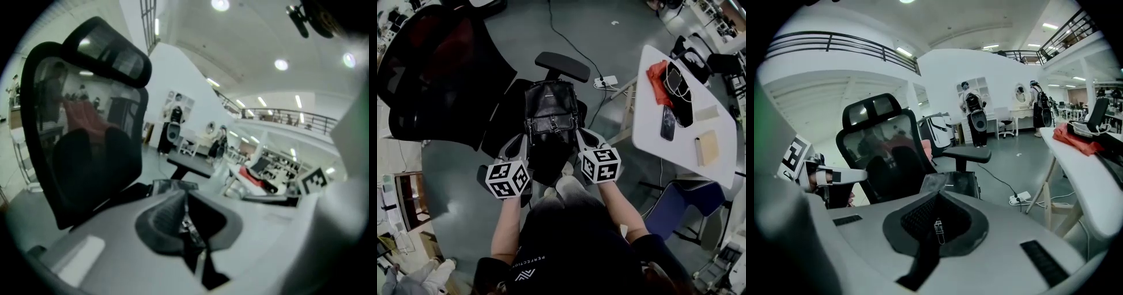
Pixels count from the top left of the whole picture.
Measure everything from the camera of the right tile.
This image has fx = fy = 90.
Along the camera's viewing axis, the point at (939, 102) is 2.80 meters out.
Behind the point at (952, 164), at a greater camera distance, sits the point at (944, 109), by 1.05 meters.
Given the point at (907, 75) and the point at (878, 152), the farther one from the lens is the point at (907, 75).
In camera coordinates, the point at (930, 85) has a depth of 2.74 meters.
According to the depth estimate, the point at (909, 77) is 2.24 meters from the camera.
